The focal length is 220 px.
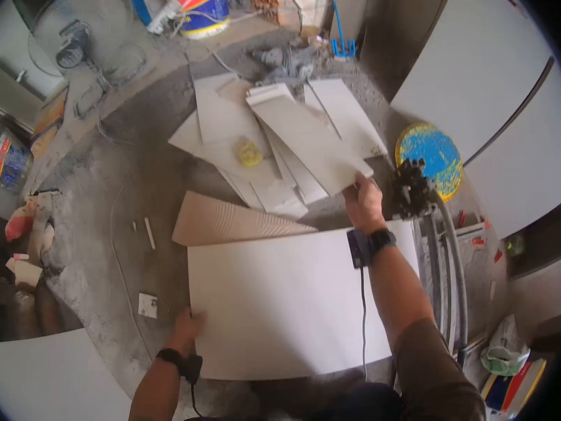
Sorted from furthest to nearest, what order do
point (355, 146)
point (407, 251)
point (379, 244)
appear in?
point (355, 146) > point (407, 251) > point (379, 244)

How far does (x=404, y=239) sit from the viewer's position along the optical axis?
554 millimetres

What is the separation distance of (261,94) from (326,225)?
47.5 centimetres

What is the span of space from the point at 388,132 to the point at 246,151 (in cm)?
52.8

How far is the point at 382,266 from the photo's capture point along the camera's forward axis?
1.056 ft

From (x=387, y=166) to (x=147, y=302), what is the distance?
0.873 meters

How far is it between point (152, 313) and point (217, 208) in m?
0.375

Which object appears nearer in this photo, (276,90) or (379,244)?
(379,244)

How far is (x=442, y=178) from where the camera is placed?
1.939 feet

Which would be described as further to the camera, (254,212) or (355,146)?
(355,146)

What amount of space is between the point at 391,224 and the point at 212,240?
50.6 cm

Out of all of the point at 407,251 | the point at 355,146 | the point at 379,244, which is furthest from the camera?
the point at 355,146

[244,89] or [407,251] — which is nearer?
[407,251]

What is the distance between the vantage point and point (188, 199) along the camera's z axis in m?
0.576

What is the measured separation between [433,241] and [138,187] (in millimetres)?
912

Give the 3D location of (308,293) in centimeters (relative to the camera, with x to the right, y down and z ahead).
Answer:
(6.8, 19.2, 47.2)

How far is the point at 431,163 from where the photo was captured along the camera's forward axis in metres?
0.616

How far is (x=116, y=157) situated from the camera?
64.1cm

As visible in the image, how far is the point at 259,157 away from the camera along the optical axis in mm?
601

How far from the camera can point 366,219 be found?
0.399 metres

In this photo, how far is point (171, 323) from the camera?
0.485m

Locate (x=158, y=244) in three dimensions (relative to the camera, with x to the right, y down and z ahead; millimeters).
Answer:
(-361, 105, 568)

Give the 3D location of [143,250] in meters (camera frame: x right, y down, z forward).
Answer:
(-0.416, 0.124, 0.557)
